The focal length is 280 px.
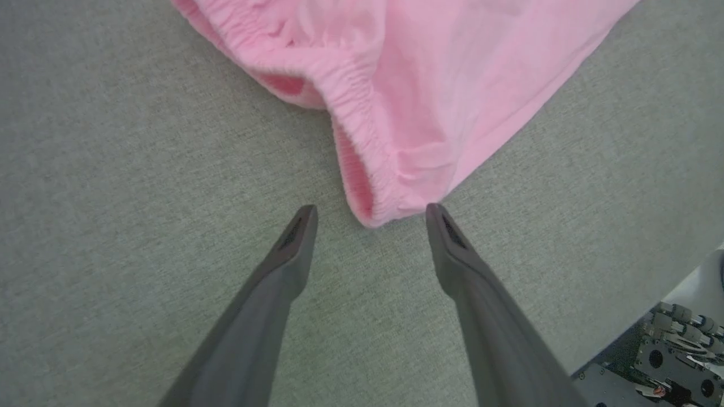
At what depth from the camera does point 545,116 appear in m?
0.156

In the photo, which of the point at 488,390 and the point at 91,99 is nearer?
the point at 488,390

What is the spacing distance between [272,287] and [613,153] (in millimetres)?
204

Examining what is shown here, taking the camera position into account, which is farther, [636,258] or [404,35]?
[636,258]

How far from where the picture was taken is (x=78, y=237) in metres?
0.120

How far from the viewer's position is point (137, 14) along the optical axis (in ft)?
0.453

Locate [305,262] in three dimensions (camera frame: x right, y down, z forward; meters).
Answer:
(-0.017, 0.022, 0.087)

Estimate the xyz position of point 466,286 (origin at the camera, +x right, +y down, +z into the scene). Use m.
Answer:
(0.029, 0.026, 0.075)

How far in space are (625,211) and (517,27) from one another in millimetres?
128

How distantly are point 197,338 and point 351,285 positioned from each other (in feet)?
0.240

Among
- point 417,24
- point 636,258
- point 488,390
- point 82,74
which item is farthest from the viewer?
point 636,258

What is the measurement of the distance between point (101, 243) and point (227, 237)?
0.183 feet

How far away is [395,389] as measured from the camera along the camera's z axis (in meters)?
0.136

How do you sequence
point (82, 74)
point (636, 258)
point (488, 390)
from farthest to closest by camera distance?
point (636, 258), point (82, 74), point (488, 390)

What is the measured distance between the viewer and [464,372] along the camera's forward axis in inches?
5.62

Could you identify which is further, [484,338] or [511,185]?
[511,185]

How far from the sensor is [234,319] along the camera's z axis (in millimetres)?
62

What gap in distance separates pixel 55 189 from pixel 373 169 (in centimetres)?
14.7

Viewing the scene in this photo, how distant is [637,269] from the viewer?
0.163m

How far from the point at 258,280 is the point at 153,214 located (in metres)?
0.087

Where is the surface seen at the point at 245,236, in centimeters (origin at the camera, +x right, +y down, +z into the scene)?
(-5.3, 2.0, 12.8)

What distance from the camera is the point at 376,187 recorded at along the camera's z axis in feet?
0.361

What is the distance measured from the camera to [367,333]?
133mm
